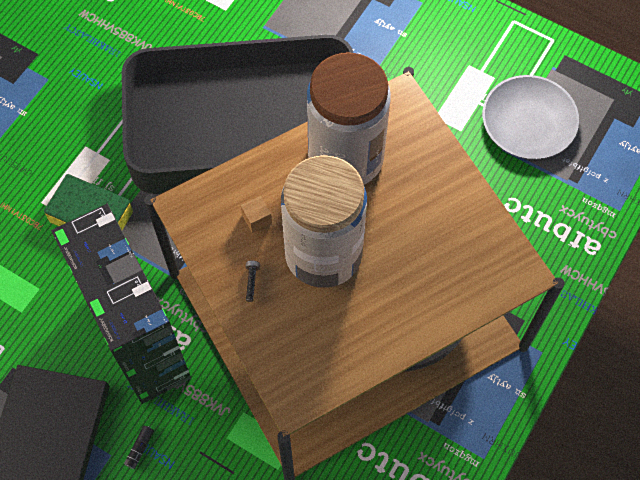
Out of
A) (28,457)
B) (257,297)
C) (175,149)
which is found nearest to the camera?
(257,297)

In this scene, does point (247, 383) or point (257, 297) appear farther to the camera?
point (247, 383)

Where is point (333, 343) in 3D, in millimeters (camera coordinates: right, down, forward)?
(14, 105, 1088)

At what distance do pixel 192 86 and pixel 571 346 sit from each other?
0.606 m

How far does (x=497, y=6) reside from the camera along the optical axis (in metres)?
1.514

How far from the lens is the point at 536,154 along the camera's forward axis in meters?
1.403

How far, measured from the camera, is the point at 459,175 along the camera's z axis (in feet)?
3.821

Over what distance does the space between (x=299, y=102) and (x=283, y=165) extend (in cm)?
29.7

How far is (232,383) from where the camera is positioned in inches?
50.93

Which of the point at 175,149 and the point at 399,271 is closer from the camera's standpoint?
the point at 399,271

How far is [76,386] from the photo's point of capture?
1.269 metres

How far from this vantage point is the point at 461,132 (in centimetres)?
143.2

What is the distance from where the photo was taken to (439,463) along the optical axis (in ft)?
4.116

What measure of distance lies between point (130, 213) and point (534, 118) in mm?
549

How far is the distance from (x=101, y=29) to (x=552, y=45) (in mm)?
628

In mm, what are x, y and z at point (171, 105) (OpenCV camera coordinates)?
(-200, -181, 1446)

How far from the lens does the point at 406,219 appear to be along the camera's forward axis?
3.751 ft
